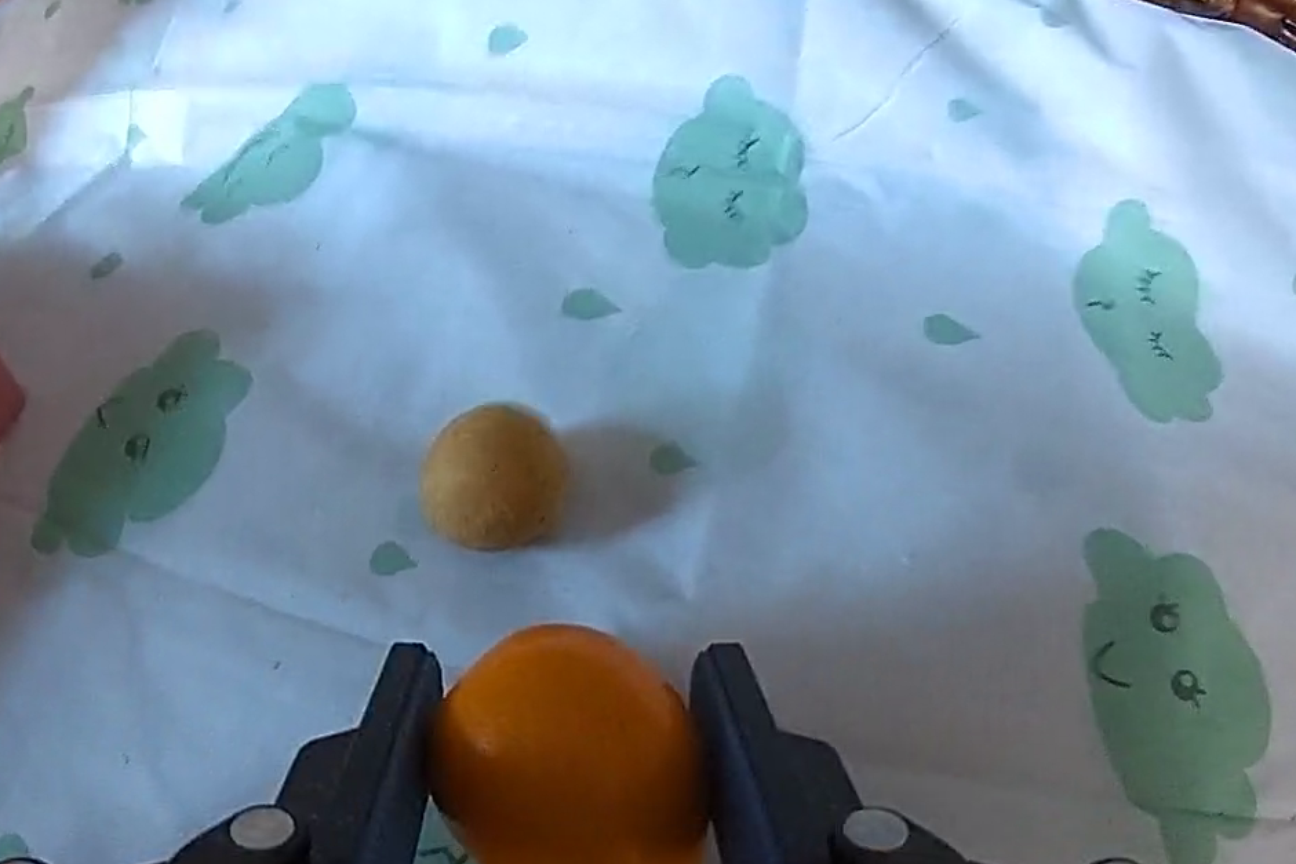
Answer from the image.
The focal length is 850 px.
Based on this photo, what's the distance between the orange @ x=561, y=748 and the small brown-yellow fruit @ x=492, y=474?
=> 5.8 centimetres
To pick up the small brown-yellow fruit @ x=492, y=474, how wide is it across?
=> 2.6 centimetres
Please tell me the depth of the small brown-yellow fruit @ x=492, y=474 as seen from the camera.
=> 14.3 centimetres
Could you estimate how far the orange is from the camera?
=> 9.5 centimetres
